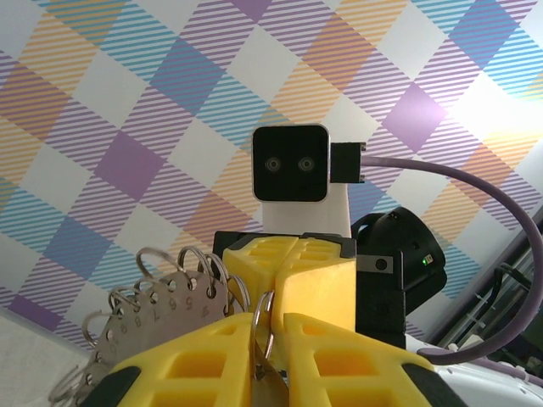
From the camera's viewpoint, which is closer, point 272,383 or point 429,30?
point 272,383

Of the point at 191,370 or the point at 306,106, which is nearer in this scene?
the point at 191,370

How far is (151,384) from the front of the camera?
0.059 metres

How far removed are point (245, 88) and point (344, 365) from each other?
52.6 centimetres

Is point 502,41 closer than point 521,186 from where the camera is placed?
Yes

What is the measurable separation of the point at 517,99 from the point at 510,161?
0.111m

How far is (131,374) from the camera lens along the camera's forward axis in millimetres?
62

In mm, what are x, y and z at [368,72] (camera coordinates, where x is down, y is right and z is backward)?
(-221, 171, -555)

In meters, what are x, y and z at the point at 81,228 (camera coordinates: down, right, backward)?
(0.041, -0.322, -0.575)

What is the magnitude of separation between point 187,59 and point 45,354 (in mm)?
509

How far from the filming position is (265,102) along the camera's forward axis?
0.553 metres

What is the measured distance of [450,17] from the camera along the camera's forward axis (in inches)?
21.37

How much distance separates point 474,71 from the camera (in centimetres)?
56.9

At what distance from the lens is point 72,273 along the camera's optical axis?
0.591 meters

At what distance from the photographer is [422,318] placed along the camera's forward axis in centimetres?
68.5

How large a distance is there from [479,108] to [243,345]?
0.674 meters

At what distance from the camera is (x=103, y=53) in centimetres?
51.5
